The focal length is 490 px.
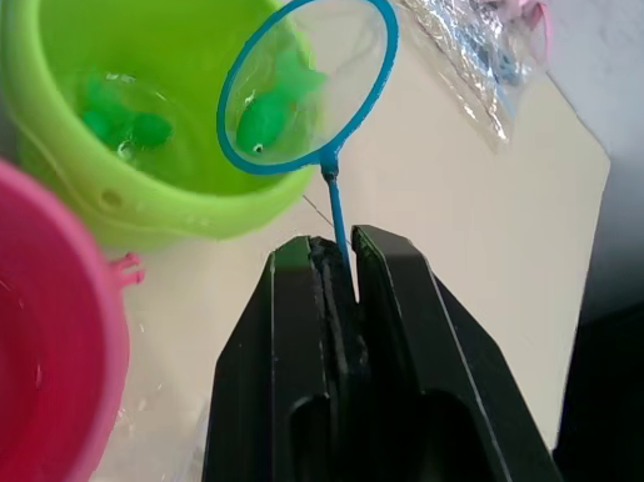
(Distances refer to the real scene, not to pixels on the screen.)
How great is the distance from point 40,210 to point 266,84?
8.9 centimetres

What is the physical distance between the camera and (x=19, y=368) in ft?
0.522

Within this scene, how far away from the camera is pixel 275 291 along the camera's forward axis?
0.070m

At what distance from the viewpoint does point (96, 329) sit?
13.2cm

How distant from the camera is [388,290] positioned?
6.8cm

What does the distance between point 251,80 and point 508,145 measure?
1.215ft

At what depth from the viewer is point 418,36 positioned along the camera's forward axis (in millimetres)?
433

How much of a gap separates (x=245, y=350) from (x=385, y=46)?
0.406 feet

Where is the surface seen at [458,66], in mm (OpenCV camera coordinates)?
(125, -161, 459)

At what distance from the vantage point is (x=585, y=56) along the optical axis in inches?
22.98

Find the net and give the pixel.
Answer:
(308, 80)

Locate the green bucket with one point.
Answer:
(60,26)

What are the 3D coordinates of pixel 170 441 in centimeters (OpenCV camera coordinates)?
(-6.3, 8.4, 20.0)

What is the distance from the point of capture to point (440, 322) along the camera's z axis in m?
0.064

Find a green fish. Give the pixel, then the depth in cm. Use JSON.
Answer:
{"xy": [268, 120], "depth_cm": 17.2}

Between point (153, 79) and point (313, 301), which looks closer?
point (313, 301)

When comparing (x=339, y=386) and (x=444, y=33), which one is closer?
(x=339, y=386)

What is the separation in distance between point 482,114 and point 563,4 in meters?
0.207

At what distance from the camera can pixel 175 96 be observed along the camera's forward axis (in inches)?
8.93

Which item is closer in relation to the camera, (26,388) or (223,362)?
(223,362)
